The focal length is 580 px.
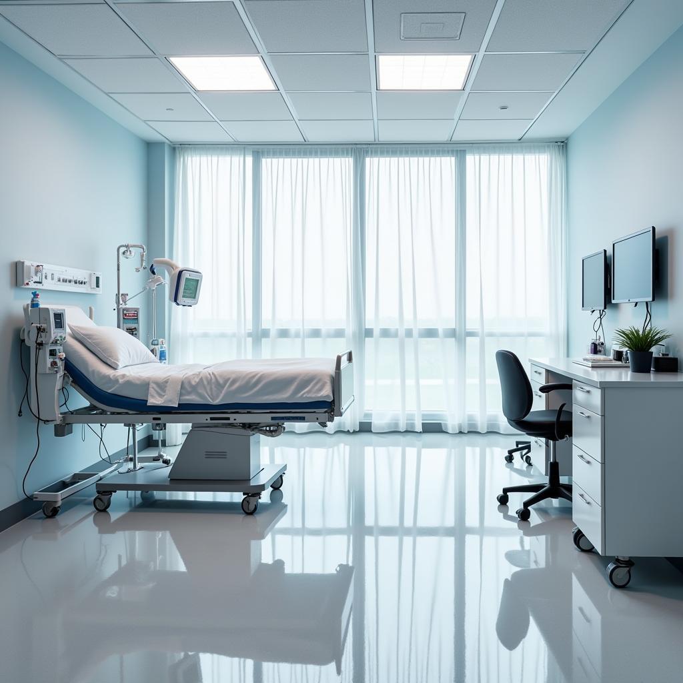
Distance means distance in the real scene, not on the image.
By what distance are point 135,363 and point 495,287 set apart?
3431 millimetres

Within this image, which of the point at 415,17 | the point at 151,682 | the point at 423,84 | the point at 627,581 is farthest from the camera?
the point at 423,84

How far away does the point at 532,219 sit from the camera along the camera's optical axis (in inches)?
221

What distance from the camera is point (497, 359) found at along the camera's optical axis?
371 centimetres

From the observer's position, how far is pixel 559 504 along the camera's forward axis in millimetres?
3816

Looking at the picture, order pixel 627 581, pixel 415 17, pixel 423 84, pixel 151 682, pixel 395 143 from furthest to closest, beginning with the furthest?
pixel 395 143
pixel 423 84
pixel 415 17
pixel 627 581
pixel 151 682

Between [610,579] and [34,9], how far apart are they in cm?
400

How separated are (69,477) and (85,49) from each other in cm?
277

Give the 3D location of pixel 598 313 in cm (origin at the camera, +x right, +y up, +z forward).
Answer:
(207, 23, 469)

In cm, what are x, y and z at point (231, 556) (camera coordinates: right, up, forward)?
(-56, -109, 296)

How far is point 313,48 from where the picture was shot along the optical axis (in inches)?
141

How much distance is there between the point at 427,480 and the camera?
4.26m

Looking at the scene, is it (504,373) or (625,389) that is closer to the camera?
(625,389)

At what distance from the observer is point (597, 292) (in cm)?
434

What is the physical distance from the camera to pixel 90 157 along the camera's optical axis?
14.5 ft

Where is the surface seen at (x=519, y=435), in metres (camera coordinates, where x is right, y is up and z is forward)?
(1.72, -0.91, 5.64)

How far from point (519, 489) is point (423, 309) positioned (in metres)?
2.39

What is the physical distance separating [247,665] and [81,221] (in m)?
3.42

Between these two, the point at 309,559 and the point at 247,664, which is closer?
the point at 247,664

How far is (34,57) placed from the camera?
3.64 meters

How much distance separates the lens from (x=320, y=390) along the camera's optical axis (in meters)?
3.44

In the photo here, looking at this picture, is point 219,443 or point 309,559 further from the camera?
point 219,443

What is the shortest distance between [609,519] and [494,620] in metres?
0.74
